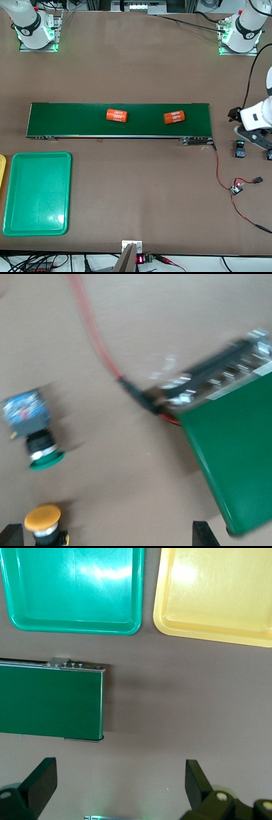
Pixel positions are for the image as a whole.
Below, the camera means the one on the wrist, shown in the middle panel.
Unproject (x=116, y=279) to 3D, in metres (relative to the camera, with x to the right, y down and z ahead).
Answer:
(-0.019, -0.130, 0.288)

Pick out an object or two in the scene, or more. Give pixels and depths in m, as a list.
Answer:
- yellow-capped button (45, 539): 0.300 m

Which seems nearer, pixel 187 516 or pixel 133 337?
pixel 133 337

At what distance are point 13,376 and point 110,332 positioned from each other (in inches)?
4.32

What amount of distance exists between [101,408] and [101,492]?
100 mm

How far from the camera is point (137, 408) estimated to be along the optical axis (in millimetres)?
317

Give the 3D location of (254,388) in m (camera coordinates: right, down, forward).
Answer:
(0.106, -0.019, 0.261)

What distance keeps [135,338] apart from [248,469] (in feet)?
0.570

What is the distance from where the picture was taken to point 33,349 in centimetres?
28.7

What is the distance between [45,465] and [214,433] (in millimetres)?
167

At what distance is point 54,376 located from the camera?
0.296 metres

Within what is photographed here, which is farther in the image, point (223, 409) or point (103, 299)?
point (103, 299)

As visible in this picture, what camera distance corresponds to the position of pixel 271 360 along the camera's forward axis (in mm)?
264

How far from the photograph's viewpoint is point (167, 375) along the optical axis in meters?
0.316

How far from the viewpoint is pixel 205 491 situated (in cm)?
35.2

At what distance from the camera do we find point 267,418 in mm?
270

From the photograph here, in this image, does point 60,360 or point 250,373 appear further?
point 60,360

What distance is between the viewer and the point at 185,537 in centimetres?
36.1
